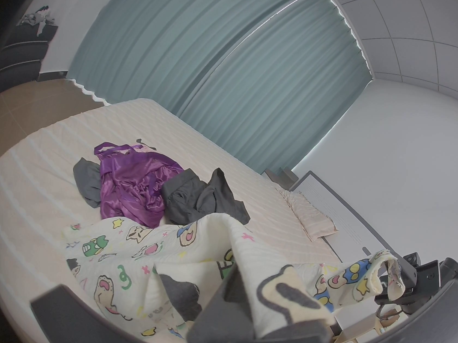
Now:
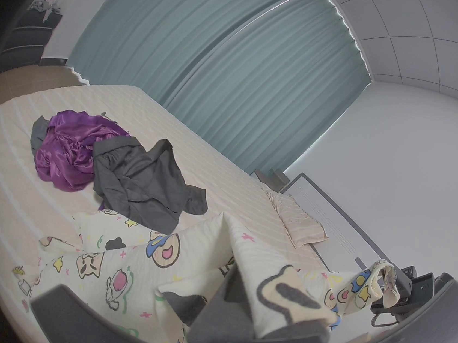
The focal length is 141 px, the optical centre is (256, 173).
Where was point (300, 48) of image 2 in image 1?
[305, 51]
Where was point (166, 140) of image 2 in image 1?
[219, 169]
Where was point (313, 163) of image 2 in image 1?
[319, 161]
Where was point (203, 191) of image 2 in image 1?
[242, 203]
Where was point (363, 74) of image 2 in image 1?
[364, 72]
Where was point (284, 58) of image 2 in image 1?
[291, 62]
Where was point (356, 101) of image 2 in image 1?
[358, 99]
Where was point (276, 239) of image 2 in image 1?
[297, 235]
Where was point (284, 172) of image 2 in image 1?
[293, 170]
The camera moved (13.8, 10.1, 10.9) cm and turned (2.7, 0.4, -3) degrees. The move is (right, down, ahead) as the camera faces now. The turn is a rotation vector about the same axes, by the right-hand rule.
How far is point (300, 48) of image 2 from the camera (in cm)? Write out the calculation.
Match in image 1: (305, 51)
Lens distortion: too large to triangulate
Depth ≈ 126.7 cm
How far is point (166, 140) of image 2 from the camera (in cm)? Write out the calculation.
Match in image 1: (219, 169)
Lens distortion: too large to triangulate
Depth ≈ 37.5 cm
